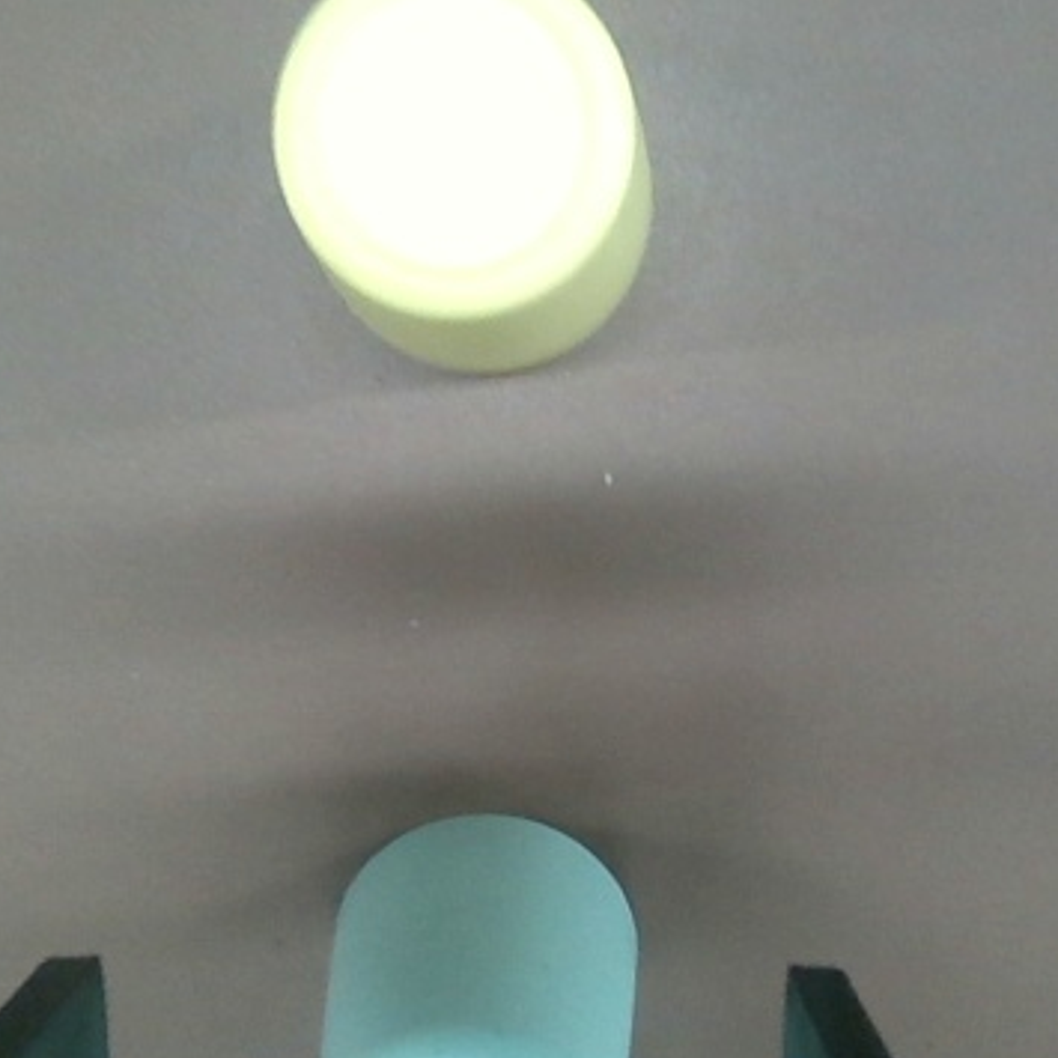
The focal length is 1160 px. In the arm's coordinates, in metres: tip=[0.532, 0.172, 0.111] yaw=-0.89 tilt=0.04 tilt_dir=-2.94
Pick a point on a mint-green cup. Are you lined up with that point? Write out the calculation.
Mint-green cup: at (481, 993)
Where the gripper would land: (492, 748)
Gap right in the picture ≈ 0.000 m
Gap up in the picture ≈ -0.027 m
Picture right, in the arm's axes = (cos(yaw), sin(yaw)) = (cos(-0.89), sin(-0.89)) = (0.629, -0.777)
Picture up, in the arm's axes = (-sin(yaw), cos(yaw)) = (0.777, 0.629)
Move = gap right × picture right + gap up × picture up = 0.000 × (0.629, -0.777) + (-0.027) × (0.777, 0.629) = (-0.021, -0.017) m
New position = tip + move = (0.532, 0.172) + (-0.021, -0.017) = (0.511, 0.155) m
Length of the move = √((-0.021)² + (-0.017)²) = 0.027 m
Lined up (within 0.02 m)? 0.027 ≥ 0.02, so no
